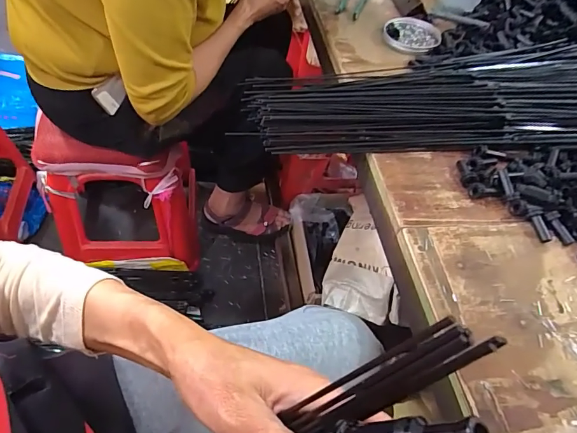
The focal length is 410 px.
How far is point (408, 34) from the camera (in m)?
0.661
